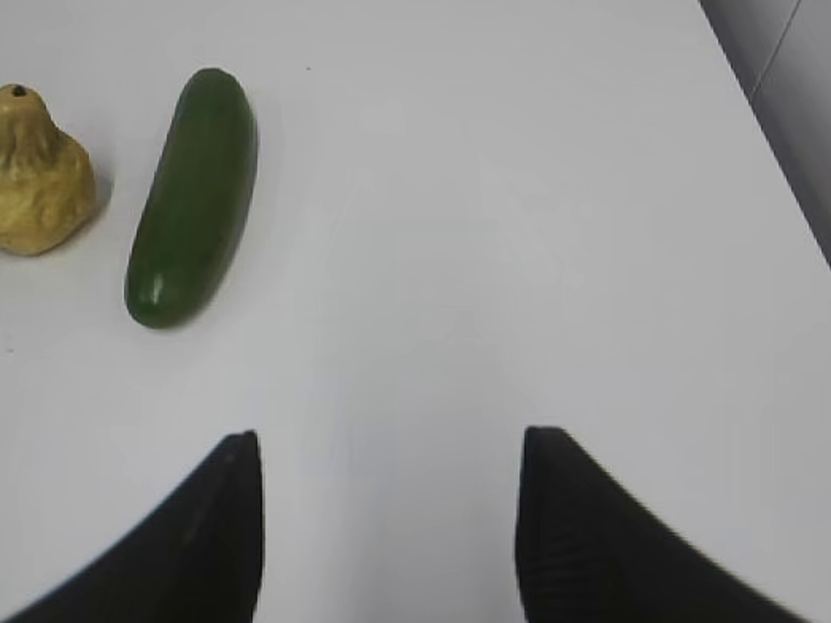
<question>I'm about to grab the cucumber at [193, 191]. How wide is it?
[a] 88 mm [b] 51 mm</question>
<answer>b</answer>
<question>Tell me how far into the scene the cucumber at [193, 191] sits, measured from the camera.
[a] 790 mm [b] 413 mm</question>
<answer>b</answer>
